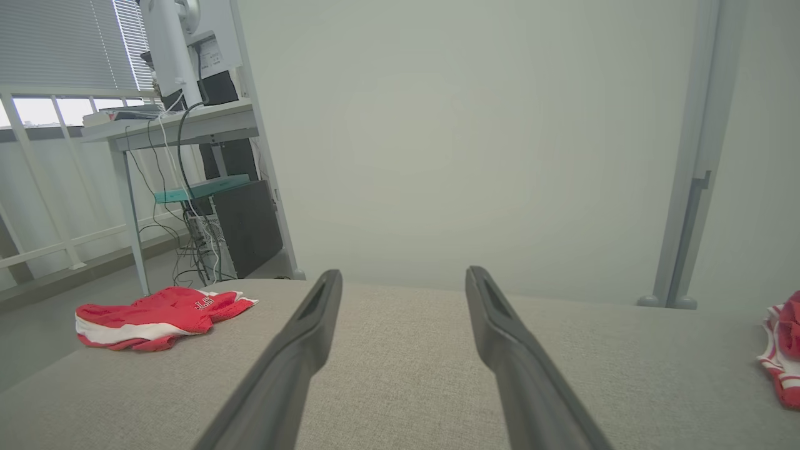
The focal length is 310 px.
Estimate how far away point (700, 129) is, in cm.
52.3
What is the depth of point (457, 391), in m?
0.282
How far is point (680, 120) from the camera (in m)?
0.530
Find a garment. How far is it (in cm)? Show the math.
Position in the image: (156, 315)
Opposite edges: (77, 337), (257, 300)
Size in the image = √((257 − 77)² + (337 − 300)²) = 184 px
True size ≈ 29.1 cm
Depth = focal length × true size ÷ size in the image = 310 × 29.1 ÷ 184 = 49.0 cm
